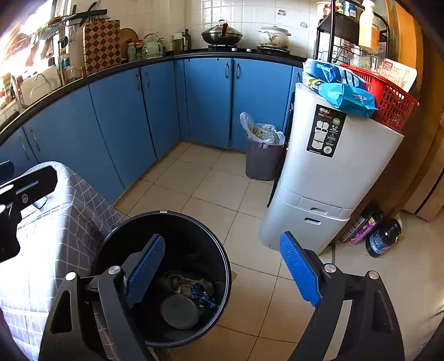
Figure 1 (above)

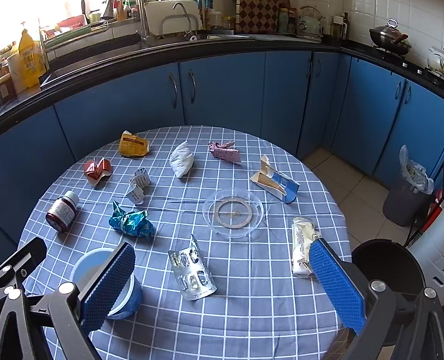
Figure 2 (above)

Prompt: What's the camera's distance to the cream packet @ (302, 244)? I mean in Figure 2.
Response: 26.1cm

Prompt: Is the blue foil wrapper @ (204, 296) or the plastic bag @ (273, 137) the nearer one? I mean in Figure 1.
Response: The blue foil wrapper

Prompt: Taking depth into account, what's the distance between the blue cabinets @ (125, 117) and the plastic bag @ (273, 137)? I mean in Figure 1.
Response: 88.4cm

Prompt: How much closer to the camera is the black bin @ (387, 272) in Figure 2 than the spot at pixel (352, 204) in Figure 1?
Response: 11.1cm

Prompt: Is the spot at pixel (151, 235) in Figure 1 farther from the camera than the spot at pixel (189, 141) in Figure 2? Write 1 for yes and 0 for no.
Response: 0

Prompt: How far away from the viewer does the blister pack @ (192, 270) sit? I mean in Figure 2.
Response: 25.9cm

